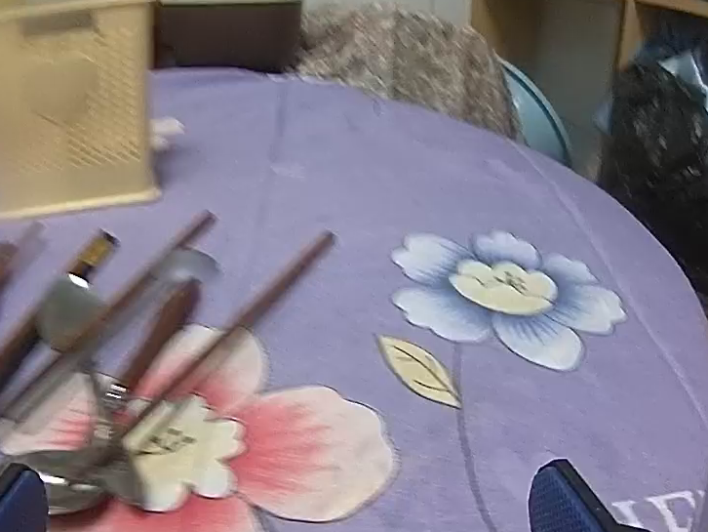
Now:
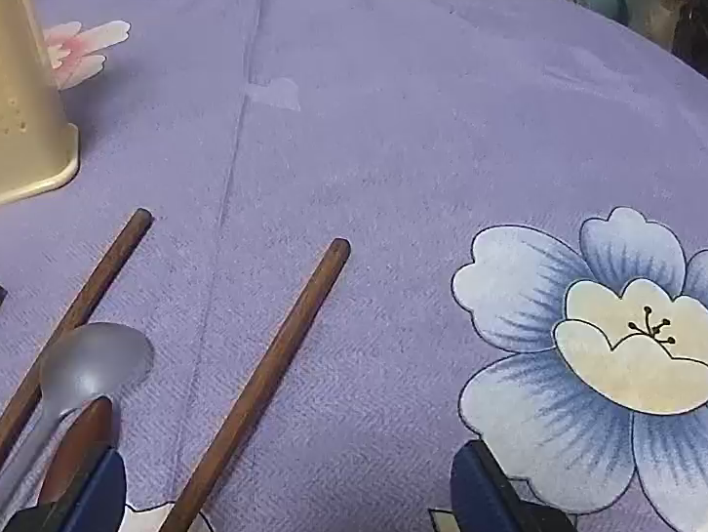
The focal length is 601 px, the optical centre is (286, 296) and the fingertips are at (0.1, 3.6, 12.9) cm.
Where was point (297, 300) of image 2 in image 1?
[301, 251]
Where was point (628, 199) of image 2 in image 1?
[503, 228]
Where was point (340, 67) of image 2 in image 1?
[334, 161]
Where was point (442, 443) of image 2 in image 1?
[381, 311]
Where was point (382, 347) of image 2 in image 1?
[349, 276]
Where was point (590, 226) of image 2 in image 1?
[477, 238]
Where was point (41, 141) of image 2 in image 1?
[143, 170]
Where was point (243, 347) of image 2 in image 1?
[271, 271]
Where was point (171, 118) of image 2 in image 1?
[219, 177]
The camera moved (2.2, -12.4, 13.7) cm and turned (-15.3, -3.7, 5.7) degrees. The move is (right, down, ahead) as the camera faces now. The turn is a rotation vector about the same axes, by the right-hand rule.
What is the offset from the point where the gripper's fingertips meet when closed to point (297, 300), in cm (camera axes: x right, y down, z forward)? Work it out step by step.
In image 1: (301, 251)
Lens distortion: small
Corrected for the turn = (301, 251) rotated by (15.3, 3.7, -5.7) degrees = (329, 79)
Parallax in y = 79 - 300 = -221 px
Pixels from centre = 79 - 296 = -217 px
Depth = (focal length × move down - pixels from centre × move ahead) / parallax = (601 × (-12.4) - (-217) × 13.7) / (-221) = (-7452.4 - (-2972.9)) / (-221) = -4479.5 / (-221) = 20.3 cm
Right of the camera = (x - centre x) × depth / focal length = (297 - 286) × 20.3 / 601 = 0.4 cm
Down from the camera = (y - centre y) × depth / focal length = (300 - 296) × 20.3 / 601 = 0.1 cm
Offset = (right, down, depth) - fingertips = (0.4, 0.1, 20.3) - (0.1, 3.6, 12.9) = (0.3, -3.5, 7.4) cm
Is that point where the fingertips would close? no
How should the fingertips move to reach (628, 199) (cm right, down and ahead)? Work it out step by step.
In image 1: (503, 228)
Lens distortion: noticeable, but triangulation still works here
Corrected for the turn = (503, 228) rotated by (15.3, 3.7, -5.7) degrees = (550, 26)
Parallax in y = 26 - 199 = -173 px
Pixels from centre = 26 - 296 = -270 px
Depth = (focal length × move down - pixels from centre × move ahead) / parallax = (601 × (-12.4) - (-270) × 13.7) / (-173) = (-7452.4 - (-3699)) / (-173) = -3753.4 / (-173) = 21.7 cm
Right of the camera ≈ 14.1 cm
Down from the camera ≈ -4.0 cm
Offset = (right, down, depth) - fingertips = (14.1, -4.0, 21.7) - (0.1, 3.6, 12.9) = (14.0, -7.6, 8.8) cm
Is that point where the fingertips would close? no
